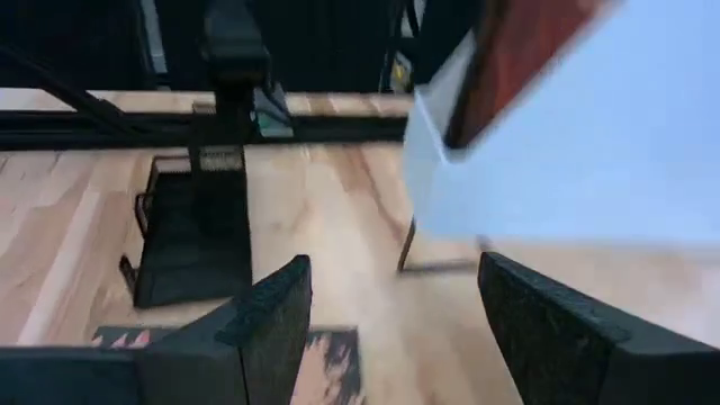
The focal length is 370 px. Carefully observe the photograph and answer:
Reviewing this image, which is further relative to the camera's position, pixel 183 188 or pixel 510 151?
pixel 183 188

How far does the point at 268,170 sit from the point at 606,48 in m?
0.42

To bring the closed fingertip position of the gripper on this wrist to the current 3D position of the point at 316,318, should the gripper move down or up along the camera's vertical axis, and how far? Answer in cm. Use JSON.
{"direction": "down", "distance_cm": 8.9}

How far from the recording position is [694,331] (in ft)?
1.32

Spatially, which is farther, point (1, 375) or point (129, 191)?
point (129, 191)

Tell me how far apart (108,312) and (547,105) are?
373mm

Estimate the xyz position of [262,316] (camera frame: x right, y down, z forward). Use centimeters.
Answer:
(-1.8, 2.0, 6.6)

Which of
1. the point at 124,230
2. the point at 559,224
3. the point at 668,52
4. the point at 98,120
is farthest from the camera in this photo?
the point at 98,120

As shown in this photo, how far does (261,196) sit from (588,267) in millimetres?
425

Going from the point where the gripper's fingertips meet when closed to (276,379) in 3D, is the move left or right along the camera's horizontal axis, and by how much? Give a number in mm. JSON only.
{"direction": "left", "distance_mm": 28}

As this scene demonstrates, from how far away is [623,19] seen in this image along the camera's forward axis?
16.2 centimetres

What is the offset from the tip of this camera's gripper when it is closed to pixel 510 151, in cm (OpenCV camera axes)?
(7.3, -4.9, 9.6)

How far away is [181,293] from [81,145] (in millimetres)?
300

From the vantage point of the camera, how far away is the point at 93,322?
12.11 inches

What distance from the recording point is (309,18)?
119.7cm

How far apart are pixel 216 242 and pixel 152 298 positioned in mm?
85

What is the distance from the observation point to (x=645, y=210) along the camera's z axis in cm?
24.4

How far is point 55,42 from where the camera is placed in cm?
106.6

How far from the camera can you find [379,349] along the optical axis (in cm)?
33.0

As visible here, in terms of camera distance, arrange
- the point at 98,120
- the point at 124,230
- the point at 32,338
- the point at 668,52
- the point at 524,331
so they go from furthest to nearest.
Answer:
the point at 98,120
the point at 124,230
the point at 32,338
the point at 668,52
the point at 524,331

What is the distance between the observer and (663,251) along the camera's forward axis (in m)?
0.51

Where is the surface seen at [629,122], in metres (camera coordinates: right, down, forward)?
(0.146, -0.045, 0.197)

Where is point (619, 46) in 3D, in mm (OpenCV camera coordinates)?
(121, -75, 170)

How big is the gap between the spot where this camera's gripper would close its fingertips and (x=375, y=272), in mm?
294

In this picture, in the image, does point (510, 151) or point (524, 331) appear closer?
point (524, 331)

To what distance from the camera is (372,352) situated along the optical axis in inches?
12.86

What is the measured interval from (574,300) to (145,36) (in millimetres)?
1400
